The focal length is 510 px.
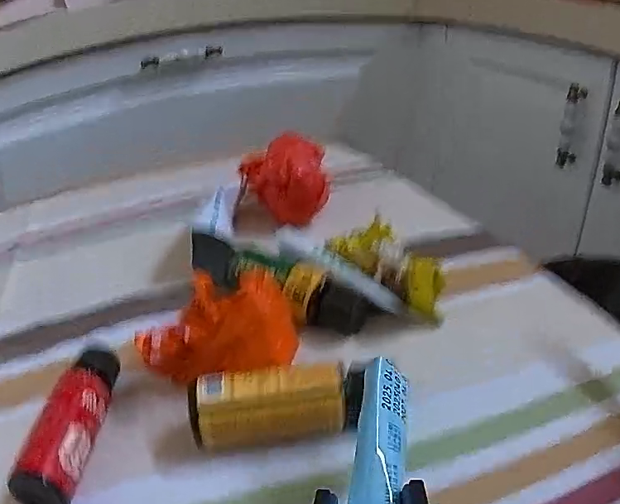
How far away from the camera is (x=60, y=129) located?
2.221ft

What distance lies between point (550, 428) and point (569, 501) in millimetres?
33

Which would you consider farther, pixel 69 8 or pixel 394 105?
pixel 394 105

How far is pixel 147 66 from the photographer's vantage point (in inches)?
26.72

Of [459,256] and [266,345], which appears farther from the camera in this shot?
[459,256]

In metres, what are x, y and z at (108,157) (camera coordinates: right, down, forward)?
(-0.308, -0.157, 0.731)

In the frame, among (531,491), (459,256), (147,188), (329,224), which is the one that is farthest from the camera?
(147,188)

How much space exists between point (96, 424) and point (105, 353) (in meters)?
0.033

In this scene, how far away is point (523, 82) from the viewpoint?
671 mm

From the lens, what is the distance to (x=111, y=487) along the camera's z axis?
15.1cm

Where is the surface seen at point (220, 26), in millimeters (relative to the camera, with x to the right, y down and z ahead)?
(-140, -349, 713)

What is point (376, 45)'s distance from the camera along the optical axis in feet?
2.725

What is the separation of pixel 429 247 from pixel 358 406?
14.8cm

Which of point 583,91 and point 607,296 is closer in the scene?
point 607,296

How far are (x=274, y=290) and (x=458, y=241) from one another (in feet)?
0.486

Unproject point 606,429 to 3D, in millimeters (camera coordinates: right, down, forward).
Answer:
(113, 63, 161)

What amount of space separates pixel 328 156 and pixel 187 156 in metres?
0.396

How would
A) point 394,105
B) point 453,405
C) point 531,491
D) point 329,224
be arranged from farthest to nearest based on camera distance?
point 394,105
point 329,224
point 453,405
point 531,491

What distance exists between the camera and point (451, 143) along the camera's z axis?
851mm

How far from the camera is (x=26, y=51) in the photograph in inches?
23.36

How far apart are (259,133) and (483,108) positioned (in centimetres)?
35.9

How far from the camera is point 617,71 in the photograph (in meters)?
0.523

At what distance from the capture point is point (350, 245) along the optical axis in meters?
0.264
